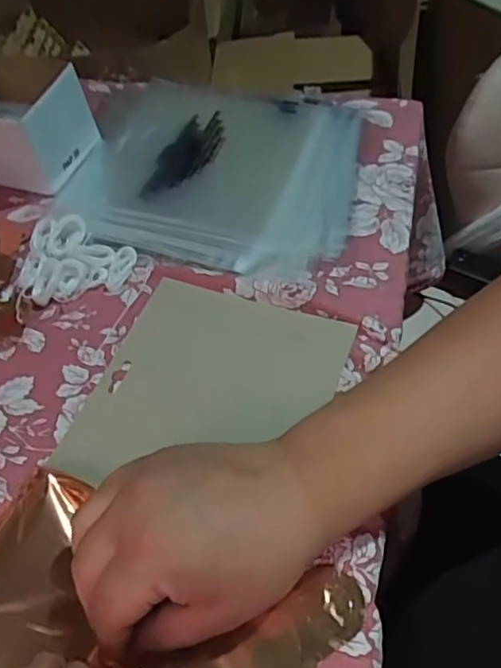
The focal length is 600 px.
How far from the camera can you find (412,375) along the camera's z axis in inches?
12.50

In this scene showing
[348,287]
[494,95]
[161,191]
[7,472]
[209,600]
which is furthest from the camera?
[494,95]

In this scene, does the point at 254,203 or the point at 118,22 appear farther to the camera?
the point at 118,22

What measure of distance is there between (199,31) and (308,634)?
1397 millimetres

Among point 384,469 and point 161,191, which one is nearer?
point 384,469

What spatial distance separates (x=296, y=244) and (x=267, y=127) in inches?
5.99

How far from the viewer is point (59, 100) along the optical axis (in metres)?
0.55

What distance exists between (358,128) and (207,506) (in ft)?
1.45

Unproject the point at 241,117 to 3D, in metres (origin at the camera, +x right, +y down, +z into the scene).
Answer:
(-0.009, -0.212, 0.591)

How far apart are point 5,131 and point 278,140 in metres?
0.24

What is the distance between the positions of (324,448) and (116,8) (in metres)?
1.46

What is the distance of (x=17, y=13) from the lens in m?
1.48

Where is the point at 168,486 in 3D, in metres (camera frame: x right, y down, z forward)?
(-0.039, 0.073, 0.285)

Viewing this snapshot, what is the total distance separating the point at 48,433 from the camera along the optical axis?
1.359 ft

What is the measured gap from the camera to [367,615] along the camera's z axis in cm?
32.6

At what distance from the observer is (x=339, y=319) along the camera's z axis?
1.465 feet

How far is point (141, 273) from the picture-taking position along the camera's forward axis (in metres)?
0.50

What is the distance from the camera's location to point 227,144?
0.56 m

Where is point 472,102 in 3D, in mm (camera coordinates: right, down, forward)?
(294, -305, 792)

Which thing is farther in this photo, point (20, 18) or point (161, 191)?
point (20, 18)

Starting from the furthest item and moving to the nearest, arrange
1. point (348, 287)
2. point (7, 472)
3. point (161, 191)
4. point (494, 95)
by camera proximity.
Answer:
point (494, 95) → point (161, 191) → point (348, 287) → point (7, 472)

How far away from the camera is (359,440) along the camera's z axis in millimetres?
305

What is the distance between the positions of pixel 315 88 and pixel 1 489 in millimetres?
1238
